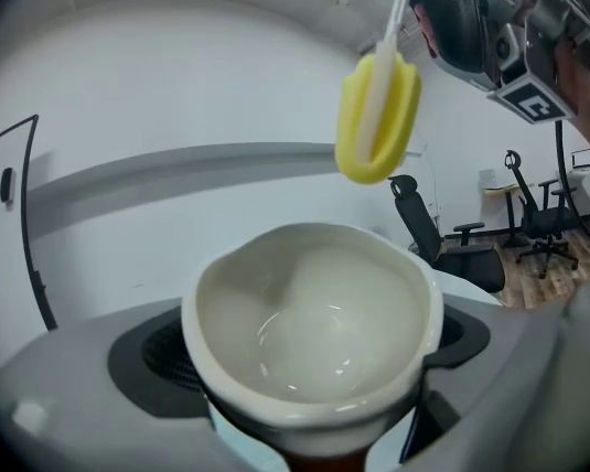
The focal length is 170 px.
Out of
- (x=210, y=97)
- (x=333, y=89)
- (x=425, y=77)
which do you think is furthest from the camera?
(x=425, y=77)

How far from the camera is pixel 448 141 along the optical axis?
5.823ft

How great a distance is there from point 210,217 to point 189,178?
25.1 cm

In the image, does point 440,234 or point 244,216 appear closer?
point 244,216

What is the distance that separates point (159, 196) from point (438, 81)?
155.11 inches

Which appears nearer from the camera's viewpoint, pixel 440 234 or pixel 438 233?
pixel 438 233

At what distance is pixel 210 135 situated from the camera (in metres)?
0.707

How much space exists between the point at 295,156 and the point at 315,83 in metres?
0.743

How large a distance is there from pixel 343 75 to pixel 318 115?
3.113 ft

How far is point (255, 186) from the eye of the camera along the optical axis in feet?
3.270

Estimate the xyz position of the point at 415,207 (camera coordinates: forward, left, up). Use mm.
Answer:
(1098, -943, 203)

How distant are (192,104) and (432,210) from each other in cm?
330.0

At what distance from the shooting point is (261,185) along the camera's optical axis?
1019 millimetres

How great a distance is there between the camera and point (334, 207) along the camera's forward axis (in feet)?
4.226

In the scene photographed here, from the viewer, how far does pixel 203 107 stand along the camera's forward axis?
0.679 meters

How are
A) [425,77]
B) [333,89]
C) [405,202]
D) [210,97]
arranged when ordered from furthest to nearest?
[425,77] > [333,89] > [405,202] > [210,97]

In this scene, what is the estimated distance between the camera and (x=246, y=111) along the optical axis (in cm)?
79.8

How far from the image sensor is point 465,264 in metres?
0.654

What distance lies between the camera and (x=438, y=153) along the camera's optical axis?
1.980 meters

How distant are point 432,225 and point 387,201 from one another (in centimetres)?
62.6

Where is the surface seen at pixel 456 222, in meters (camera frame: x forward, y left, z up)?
(2.087, -2.733, 0.154)

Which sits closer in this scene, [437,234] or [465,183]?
[437,234]

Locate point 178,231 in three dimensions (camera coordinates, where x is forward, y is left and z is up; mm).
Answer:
(788, 607, 12)
